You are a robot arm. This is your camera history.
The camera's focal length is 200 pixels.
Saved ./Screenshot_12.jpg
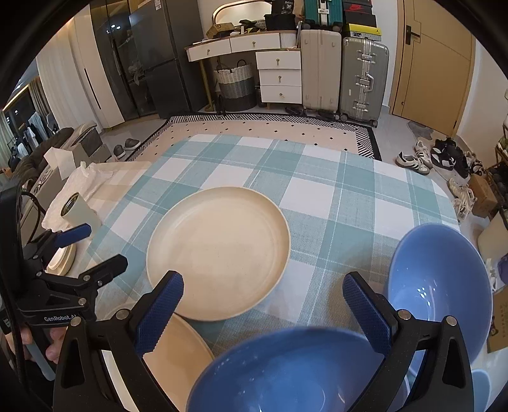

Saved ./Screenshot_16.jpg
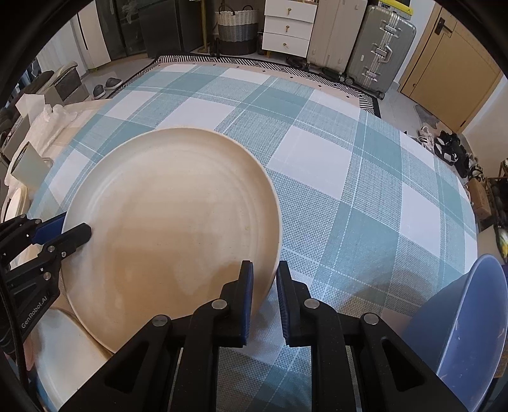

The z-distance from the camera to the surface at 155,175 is 156 mm.
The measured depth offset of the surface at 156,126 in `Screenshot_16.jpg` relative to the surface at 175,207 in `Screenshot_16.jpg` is 41 mm.
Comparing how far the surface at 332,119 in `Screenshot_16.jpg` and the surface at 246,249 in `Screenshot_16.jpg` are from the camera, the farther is the surface at 332,119 in `Screenshot_16.jpg`.
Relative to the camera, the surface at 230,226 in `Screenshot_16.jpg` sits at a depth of 145 mm.
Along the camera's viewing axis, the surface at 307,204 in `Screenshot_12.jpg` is 285 mm out.
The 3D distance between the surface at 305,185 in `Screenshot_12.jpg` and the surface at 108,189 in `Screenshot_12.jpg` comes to 653 mm.
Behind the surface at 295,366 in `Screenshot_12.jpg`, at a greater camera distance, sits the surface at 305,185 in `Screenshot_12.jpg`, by 180 mm.
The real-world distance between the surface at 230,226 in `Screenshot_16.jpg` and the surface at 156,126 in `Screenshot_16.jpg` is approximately 164 mm.
